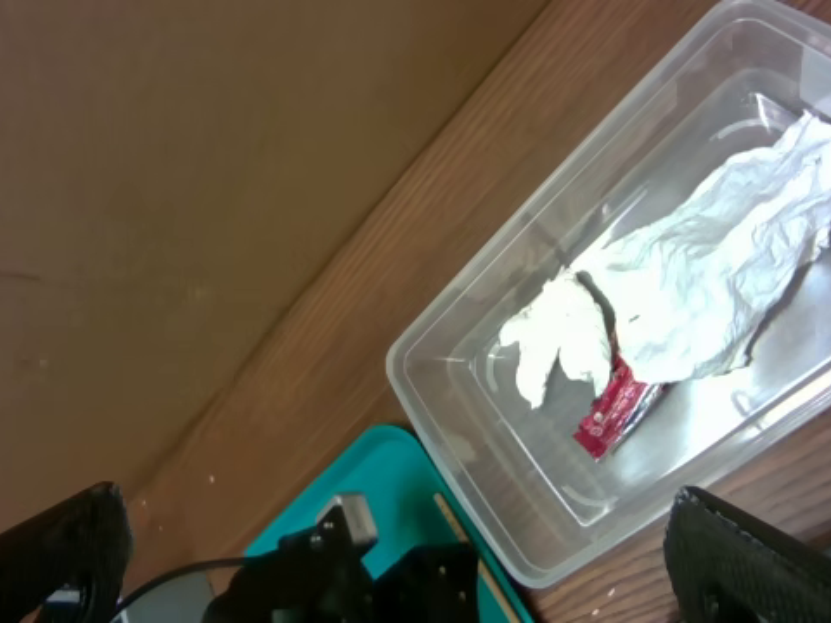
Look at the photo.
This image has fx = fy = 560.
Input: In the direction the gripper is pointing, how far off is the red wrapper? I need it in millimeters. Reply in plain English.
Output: The forward distance from the fingertips along the gripper's axis to the red wrapper is 245 mm.
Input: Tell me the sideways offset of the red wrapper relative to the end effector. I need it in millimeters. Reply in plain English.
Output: I need to move sideways to line up with the red wrapper, and the move is 155 mm to the right.
